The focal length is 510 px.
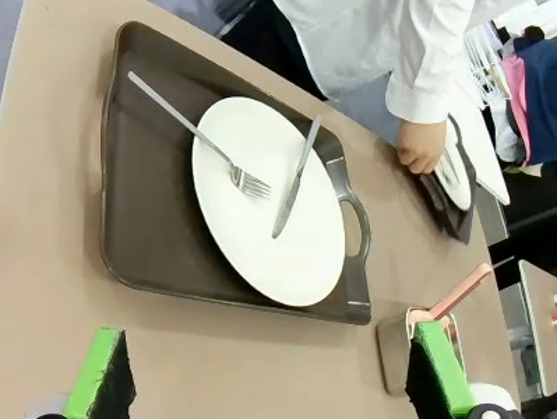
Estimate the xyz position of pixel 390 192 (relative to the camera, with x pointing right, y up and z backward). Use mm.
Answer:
(196, 30, -876)

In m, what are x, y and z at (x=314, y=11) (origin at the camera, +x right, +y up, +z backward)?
(0.063, 0.335, -0.817)

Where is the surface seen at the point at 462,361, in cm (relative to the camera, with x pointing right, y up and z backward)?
(34.8, -28.6, -88.6)

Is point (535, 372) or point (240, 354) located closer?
point (240, 354)

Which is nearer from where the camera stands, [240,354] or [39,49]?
[39,49]

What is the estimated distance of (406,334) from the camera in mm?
663

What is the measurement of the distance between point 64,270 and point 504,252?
3.185 m

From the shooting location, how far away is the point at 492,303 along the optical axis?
44.35 inches

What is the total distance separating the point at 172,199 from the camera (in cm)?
48.8

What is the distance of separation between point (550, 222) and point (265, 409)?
2981 millimetres

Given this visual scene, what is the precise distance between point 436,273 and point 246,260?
522mm

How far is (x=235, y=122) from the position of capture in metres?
0.576

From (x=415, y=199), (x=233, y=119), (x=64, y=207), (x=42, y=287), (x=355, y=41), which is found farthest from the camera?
(x=415, y=199)

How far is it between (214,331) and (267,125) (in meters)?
0.271

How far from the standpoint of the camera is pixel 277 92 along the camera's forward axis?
0.705m

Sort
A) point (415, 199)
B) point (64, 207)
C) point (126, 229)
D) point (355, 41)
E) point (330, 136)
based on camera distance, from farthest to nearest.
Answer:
point (415, 199) > point (355, 41) > point (330, 136) > point (126, 229) > point (64, 207)

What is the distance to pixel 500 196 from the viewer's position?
5.208 feet

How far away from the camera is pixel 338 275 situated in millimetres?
622

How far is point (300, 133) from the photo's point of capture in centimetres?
66.9

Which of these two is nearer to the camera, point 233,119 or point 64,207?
point 64,207

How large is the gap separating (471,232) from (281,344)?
0.796 metres

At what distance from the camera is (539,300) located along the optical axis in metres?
1.984

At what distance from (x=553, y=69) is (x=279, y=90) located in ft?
6.056
